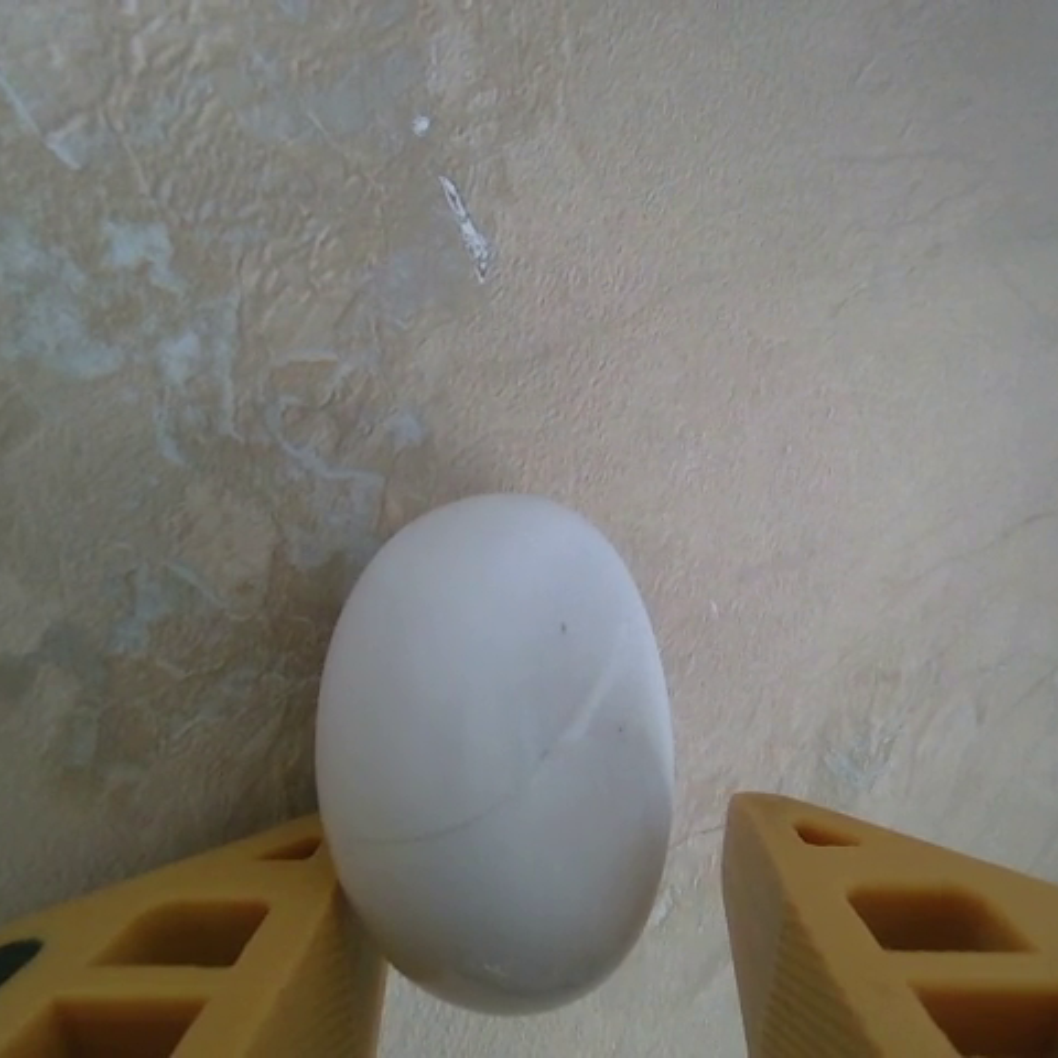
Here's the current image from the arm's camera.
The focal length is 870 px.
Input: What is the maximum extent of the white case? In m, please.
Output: ~0.045 m
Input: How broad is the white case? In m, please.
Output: ~0.032 m
